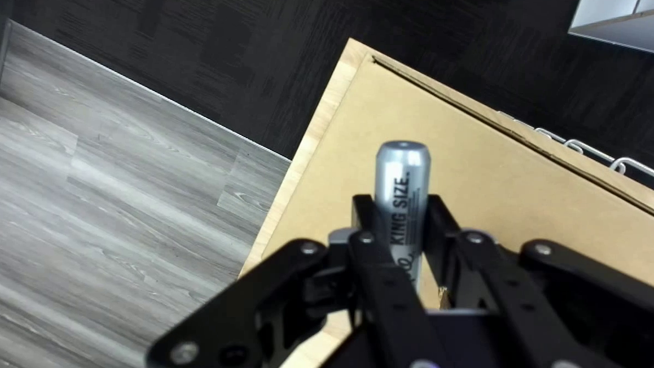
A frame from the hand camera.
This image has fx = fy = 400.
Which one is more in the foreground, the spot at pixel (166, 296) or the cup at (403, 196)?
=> The cup at (403, 196).
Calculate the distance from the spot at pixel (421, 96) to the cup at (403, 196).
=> 197 mm.
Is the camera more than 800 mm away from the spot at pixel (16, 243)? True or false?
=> True.
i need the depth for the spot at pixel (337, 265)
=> 123 mm.
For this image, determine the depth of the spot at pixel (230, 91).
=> 1318 mm.
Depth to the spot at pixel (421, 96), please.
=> 332 mm.
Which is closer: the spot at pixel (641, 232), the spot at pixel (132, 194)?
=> The spot at pixel (641, 232).
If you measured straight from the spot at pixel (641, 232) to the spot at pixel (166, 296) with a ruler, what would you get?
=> 1579 mm.
